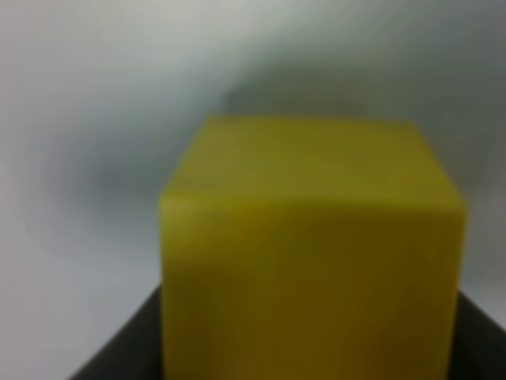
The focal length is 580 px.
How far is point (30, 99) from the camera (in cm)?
12.4
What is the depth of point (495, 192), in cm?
11.9
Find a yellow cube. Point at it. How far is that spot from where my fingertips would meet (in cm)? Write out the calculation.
Where the fingertips would meet: pixel (293, 301), depth ≈ 12.0 cm
Yellow cube: pixel (312, 230), depth ≈ 8.0 cm
Ahead = object depth - fingertip depth = 8.0 - 12.0 = -4.0 cm
Right of the fingertips ≈ 0.1 cm
Down from the fingertips ≈ -2.0 cm
Total distance = √(ahead² + right² + down²) = √((-4.0)² + 0.1² + (-2.0)²) = 4.5 cm
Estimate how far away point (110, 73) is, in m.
0.119
